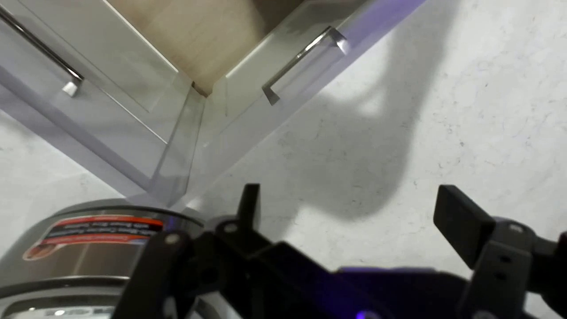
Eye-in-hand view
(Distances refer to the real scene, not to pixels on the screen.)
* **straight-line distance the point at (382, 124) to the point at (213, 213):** 0.230 meters
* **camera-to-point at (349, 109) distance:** 0.370 meters
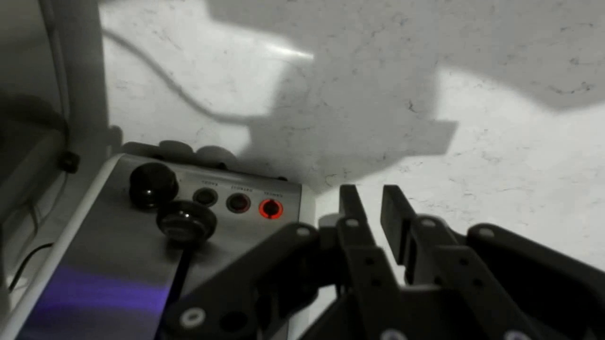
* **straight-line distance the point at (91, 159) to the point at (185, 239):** 0.149 meters
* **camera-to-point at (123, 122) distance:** 0.252 meters
